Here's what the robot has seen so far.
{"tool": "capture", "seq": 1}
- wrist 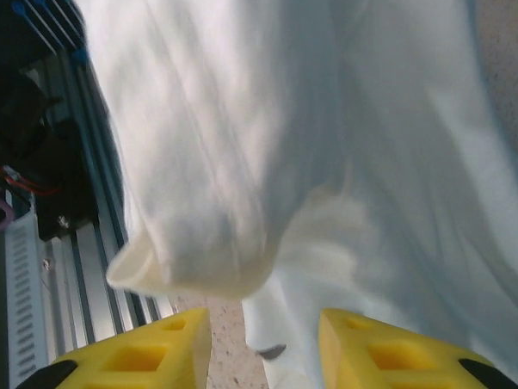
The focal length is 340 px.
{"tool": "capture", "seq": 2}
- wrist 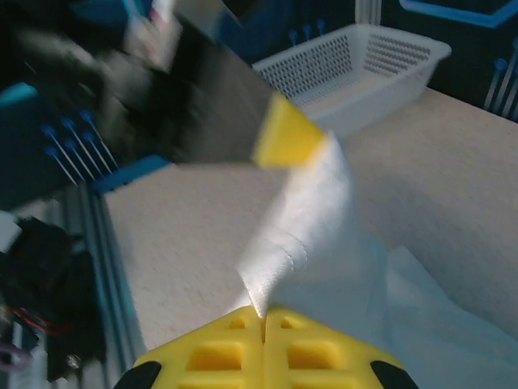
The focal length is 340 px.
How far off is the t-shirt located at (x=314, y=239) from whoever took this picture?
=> Around 11.9cm.
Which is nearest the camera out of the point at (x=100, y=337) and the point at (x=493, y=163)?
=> The point at (x=100, y=337).
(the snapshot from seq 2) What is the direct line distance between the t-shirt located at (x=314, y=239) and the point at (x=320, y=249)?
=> Around 0.4cm.
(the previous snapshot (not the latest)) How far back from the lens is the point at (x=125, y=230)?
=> Around 38.2cm.
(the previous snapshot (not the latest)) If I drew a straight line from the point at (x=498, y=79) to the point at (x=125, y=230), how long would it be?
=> Around 45.6cm.
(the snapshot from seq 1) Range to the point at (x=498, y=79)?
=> Around 37.8cm.
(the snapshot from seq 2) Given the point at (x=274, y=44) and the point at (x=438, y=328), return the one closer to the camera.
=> The point at (x=438, y=328).
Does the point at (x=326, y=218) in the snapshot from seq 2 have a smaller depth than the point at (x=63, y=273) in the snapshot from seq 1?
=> Yep.
